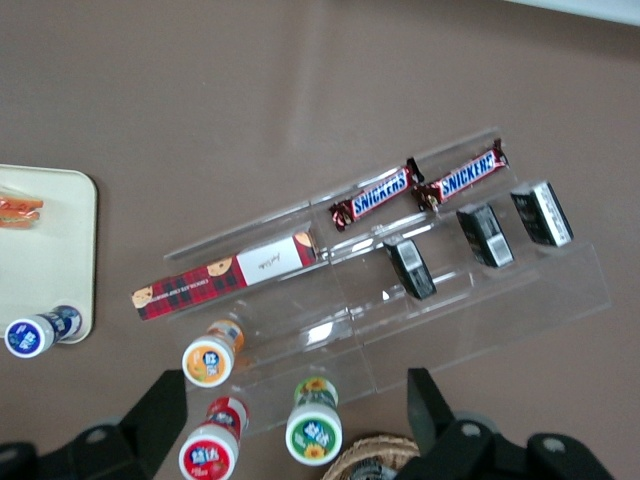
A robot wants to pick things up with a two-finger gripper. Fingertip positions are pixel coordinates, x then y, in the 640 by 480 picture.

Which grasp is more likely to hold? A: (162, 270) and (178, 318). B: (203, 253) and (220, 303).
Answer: B

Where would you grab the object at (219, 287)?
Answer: [[221, 249], [239, 297]]

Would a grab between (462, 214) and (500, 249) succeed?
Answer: No

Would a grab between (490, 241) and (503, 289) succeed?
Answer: No

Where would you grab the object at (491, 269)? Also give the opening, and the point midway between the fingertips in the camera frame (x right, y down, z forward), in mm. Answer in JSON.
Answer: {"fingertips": [[461, 254], [508, 227]], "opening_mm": 65, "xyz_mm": [195, 1, 466]}

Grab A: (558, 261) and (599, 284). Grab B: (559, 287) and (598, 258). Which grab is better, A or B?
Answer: B

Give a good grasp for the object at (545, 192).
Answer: [[562, 280], [576, 235]]

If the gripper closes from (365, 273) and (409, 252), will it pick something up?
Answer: No

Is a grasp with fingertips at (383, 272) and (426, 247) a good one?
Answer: Yes

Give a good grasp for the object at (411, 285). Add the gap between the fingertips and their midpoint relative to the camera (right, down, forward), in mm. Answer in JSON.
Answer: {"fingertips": [[388, 275], [428, 256]], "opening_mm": 53, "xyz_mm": [102, 31, 469]}

